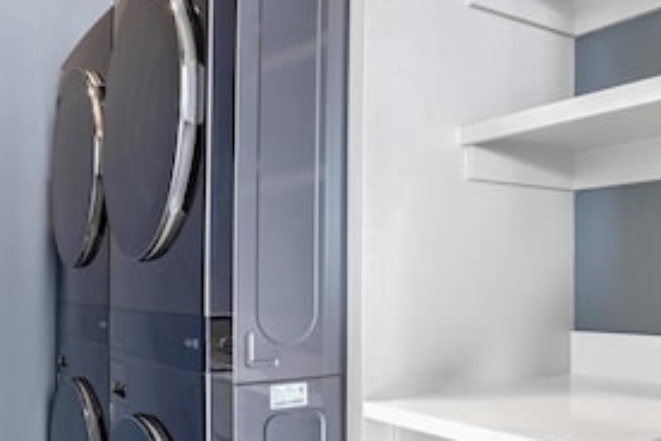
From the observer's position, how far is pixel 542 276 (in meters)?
1.71

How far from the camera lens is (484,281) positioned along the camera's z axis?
1.60 m

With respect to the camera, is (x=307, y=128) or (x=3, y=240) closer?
(x=307, y=128)

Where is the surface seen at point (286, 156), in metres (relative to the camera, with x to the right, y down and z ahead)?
(-0.08, -0.12, 1.39)

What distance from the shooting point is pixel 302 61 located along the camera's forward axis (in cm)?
143

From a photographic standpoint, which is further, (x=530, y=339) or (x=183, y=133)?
(x=530, y=339)

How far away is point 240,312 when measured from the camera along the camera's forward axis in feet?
4.27

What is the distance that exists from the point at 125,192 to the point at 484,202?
81 cm

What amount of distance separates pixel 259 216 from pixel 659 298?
953mm

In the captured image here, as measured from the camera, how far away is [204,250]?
130 cm

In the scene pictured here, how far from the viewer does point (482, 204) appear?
5.27 ft

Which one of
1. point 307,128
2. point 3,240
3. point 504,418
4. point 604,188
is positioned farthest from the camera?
point 3,240

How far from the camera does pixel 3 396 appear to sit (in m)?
2.62

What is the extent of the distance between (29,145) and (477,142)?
1812 mm

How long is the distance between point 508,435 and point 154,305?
808 mm

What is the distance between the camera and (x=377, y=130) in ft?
4.74

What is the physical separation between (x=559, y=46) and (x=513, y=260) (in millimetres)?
579

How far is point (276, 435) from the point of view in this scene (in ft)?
4.38

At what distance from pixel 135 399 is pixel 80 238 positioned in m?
0.71

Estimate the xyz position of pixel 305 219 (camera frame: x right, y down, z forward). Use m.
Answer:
(-0.04, 0.00, 1.40)

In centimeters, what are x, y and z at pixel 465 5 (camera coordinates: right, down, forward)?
(31, -48, 161)

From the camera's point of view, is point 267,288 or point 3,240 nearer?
point 267,288

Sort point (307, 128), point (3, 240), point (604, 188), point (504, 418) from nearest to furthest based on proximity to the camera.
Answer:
point (504, 418)
point (307, 128)
point (604, 188)
point (3, 240)
